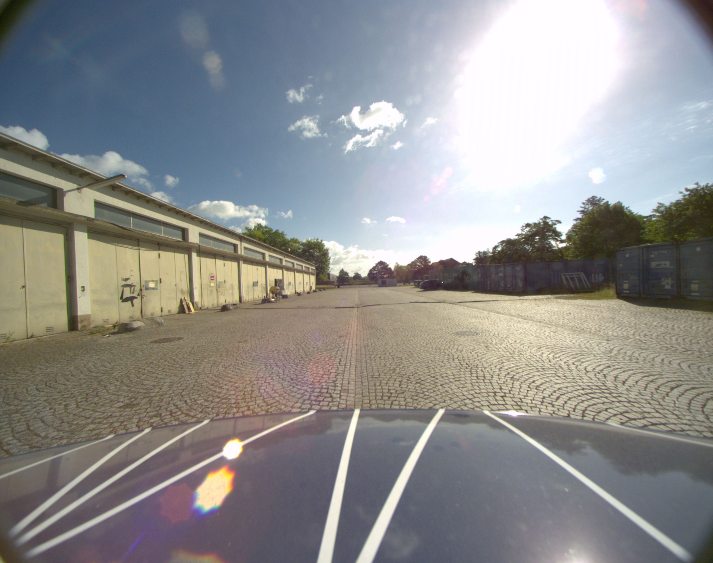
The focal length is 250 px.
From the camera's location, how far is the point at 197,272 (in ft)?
50.2

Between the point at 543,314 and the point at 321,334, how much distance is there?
9.04m

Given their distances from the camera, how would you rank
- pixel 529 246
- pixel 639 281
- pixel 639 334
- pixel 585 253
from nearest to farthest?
pixel 639 334, pixel 639 281, pixel 585 253, pixel 529 246

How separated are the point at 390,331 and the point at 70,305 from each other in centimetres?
1089

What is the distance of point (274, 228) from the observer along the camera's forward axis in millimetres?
68538

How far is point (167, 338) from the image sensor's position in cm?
779

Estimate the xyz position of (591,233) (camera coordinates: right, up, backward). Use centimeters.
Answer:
(3689, 803, -3959)

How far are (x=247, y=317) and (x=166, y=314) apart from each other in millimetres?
4149

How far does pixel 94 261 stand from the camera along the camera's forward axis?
9309 mm

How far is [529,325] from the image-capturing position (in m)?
8.19

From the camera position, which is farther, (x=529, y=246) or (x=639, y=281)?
(x=529, y=246)

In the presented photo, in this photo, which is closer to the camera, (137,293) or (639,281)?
(137,293)

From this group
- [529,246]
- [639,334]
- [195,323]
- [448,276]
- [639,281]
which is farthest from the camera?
[529,246]

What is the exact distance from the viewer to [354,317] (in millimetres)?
12398

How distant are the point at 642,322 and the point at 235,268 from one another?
2227 centimetres

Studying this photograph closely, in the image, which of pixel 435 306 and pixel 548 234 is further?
pixel 548 234

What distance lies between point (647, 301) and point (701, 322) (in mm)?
6021

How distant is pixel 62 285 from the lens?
8260 mm

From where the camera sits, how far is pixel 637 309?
9948 millimetres

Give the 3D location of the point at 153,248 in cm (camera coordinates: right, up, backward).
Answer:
(-981, 172, -1201)

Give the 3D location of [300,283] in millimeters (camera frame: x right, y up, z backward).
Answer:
(-9468, 192, -41605)

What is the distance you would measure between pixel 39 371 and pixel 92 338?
12.2 feet

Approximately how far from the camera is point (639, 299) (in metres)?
12.3
